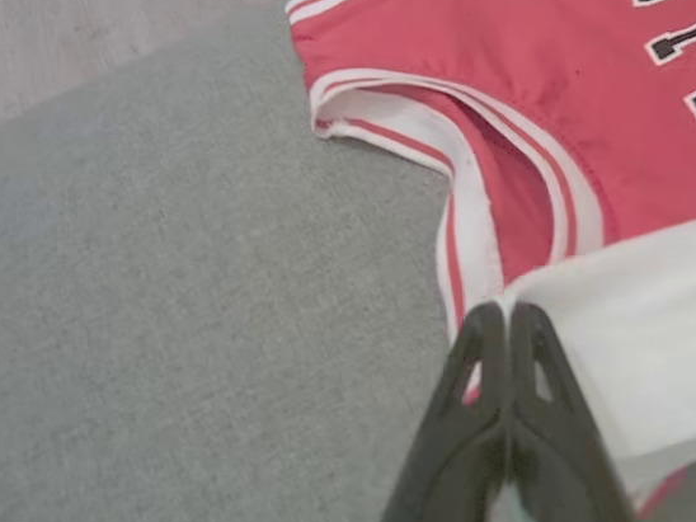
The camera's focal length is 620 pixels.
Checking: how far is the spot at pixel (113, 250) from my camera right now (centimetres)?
27.1 centimetres
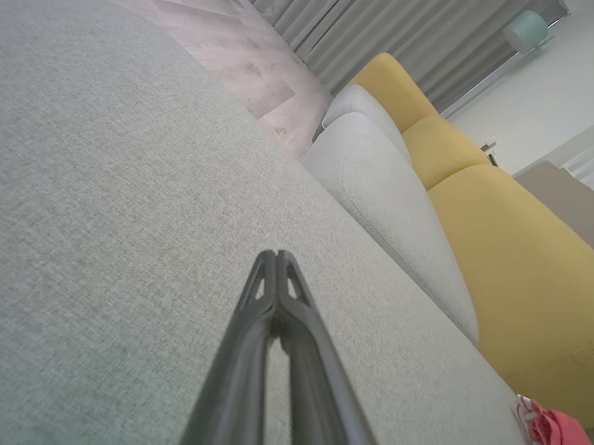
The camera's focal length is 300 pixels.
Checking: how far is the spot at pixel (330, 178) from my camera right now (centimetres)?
67.7 centimetres
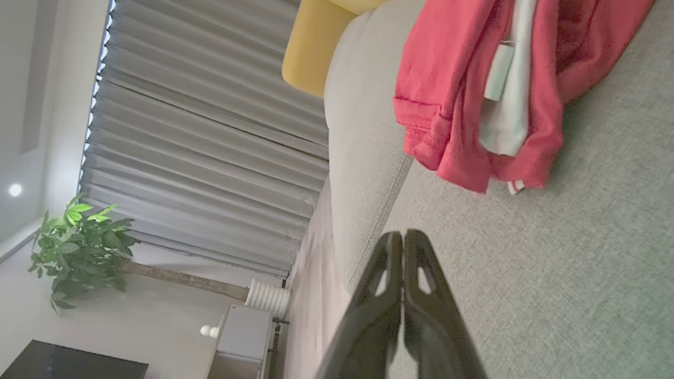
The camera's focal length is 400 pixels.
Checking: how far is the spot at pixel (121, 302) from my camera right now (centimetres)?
328.0 centimetres
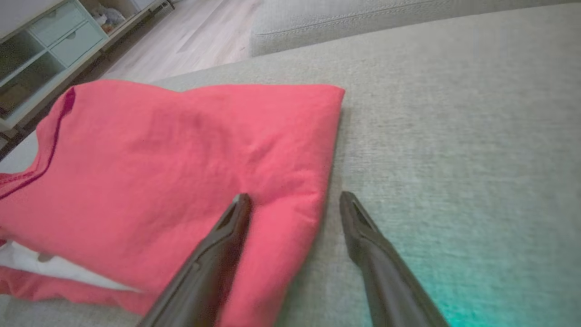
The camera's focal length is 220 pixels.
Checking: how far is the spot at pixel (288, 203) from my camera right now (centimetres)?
9.4 centimetres
